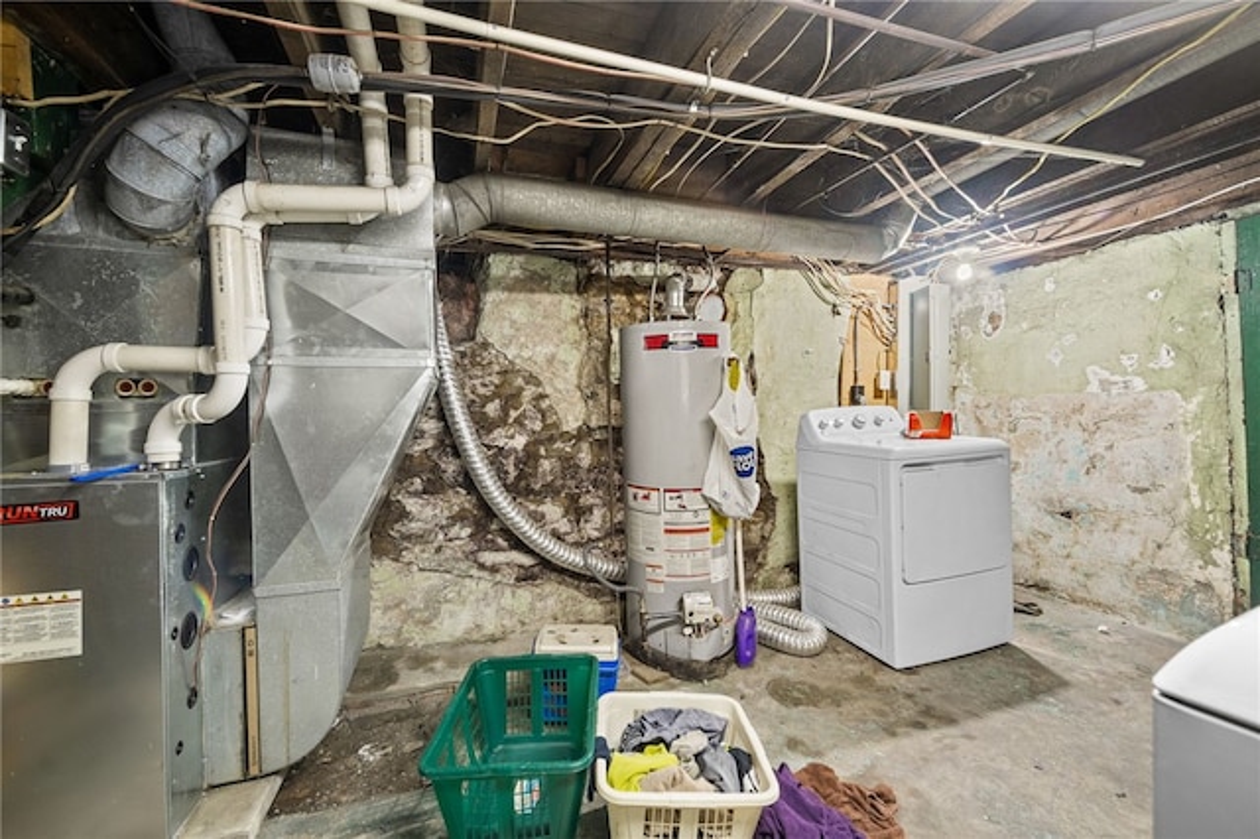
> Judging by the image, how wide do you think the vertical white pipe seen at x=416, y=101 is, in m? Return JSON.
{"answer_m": 0.07}
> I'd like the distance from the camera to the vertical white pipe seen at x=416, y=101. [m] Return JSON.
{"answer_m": 1.35}
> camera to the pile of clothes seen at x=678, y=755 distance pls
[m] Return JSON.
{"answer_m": 1.23}
